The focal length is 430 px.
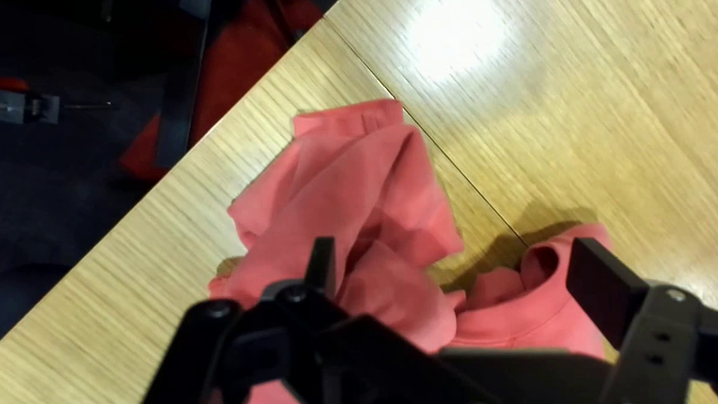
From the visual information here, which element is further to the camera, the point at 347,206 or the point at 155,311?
the point at 155,311

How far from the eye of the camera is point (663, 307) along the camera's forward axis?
108 millimetres

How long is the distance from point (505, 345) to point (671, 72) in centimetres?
26.2

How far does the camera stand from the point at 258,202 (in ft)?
1.119

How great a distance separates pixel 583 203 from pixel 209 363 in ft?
1.177

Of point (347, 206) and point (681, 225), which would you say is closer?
point (347, 206)

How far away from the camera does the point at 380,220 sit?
1.127ft

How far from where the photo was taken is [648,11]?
1.106 ft

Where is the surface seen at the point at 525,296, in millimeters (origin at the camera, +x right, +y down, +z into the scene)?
(133, 75, 342)

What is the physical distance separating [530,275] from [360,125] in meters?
0.187

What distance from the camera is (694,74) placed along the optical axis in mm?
351

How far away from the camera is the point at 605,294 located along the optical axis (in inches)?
5.22

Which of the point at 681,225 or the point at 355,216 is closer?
the point at 355,216

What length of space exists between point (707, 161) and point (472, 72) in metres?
0.224

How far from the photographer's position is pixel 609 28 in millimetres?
339

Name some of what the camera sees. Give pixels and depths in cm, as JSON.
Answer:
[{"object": "sweatshirt", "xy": [337, 186], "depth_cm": 30.4}]

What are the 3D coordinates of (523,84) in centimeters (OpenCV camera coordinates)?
(13.2, -9.4, 34.5)

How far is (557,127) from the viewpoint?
1.162 feet
